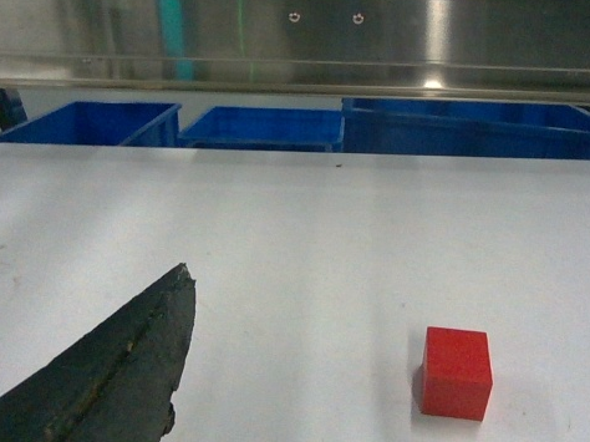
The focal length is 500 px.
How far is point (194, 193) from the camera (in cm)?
47.8
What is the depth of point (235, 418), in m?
0.28
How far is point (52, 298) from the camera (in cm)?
35.9
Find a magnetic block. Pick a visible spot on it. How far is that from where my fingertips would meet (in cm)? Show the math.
Where the fingertips would meet: at (402, 286), depth ≈ 10.1 cm
Magnetic block: at (458, 374), depth ≈ 26.8 cm
Forward = object depth - fingertip depth = 26.8 - 10.1 = 16.7 cm
Right of the fingertips ≈ 4.5 cm
Down from the fingertips ≈ 8.5 cm
Distance = sqrt(forward^2 + right^2 + down^2) = sqrt(16.7^2 + 4.5^2 + 8.5^2) = 19.3 cm
